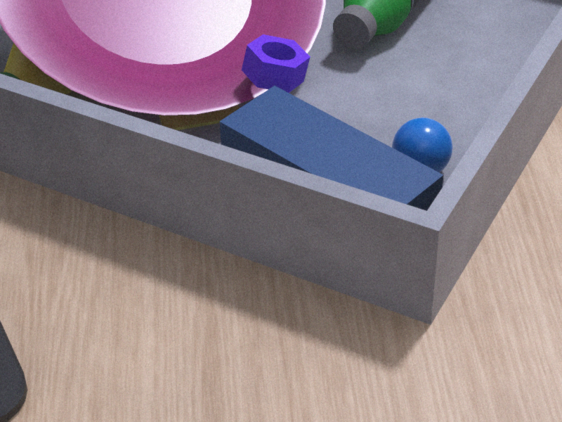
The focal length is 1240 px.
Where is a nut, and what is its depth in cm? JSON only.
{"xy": [275, 62], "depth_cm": 83.6}
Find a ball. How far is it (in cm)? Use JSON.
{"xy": [424, 143], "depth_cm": 80.1}
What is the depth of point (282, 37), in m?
0.897
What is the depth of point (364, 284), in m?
0.739
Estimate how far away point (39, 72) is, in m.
0.863
